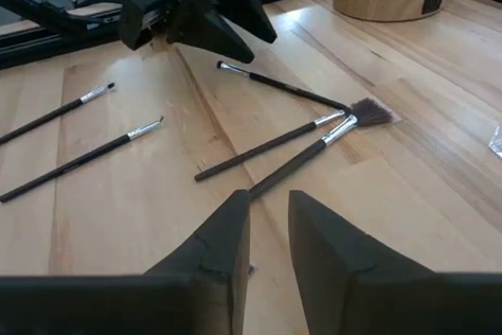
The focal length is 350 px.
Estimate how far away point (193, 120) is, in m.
0.303
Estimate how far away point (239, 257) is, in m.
0.070
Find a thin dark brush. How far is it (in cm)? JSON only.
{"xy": [372, 113], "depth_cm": 27.9}
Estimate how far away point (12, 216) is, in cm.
24.1
